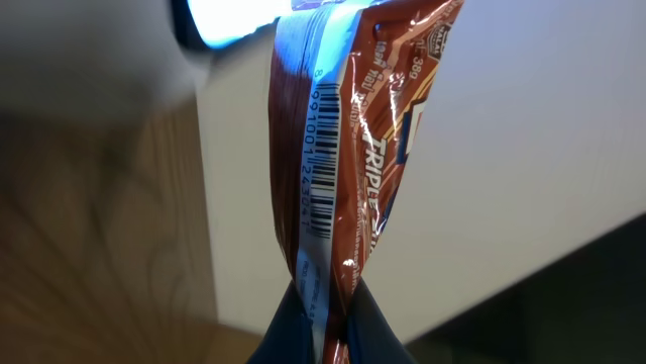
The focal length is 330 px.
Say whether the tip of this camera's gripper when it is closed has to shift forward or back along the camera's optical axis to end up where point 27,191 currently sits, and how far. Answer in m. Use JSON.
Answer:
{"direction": "forward", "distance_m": 0.032}

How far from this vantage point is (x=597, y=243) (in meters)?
0.269

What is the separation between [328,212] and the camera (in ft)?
0.224

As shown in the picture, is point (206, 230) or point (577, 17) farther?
point (206, 230)

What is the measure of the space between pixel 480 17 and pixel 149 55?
17.4 centimetres

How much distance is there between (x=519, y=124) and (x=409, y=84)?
168mm

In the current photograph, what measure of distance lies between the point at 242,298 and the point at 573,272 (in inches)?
20.21

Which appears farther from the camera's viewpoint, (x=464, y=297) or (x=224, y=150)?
(x=464, y=297)

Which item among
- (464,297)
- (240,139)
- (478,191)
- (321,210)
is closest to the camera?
(321,210)

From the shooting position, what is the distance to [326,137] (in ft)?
0.218

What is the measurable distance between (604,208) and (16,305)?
1.170ft

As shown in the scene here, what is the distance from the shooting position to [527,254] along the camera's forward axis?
302 millimetres

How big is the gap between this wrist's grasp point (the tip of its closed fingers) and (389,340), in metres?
0.037

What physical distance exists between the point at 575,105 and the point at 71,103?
0.255 metres

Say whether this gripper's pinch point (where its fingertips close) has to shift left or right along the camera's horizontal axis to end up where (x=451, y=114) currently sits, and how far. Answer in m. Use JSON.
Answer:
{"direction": "right", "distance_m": 0.085}

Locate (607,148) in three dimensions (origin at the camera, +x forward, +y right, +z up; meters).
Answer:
(0.202, 0.179, 0.020)

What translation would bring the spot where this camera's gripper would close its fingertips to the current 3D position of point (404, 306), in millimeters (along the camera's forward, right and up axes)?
(362, 118, -141)

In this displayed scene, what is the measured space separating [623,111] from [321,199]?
0.684 ft

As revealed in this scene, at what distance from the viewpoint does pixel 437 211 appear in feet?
0.944

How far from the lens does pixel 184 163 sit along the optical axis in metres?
0.275

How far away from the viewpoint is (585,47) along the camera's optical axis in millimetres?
162

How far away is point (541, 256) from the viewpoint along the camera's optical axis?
30.0 cm

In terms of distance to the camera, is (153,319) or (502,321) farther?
(502,321)

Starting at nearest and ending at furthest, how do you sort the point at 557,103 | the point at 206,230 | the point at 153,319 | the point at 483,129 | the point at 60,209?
the point at 60,209
the point at 557,103
the point at 483,129
the point at 153,319
the point at 206,230

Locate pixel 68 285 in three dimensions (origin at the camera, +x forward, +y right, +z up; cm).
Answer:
(17.2, -13.4, -5.6)

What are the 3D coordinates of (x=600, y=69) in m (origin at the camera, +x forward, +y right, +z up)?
(0.168, 0.145, 0.058)

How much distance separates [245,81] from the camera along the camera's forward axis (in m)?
0.233
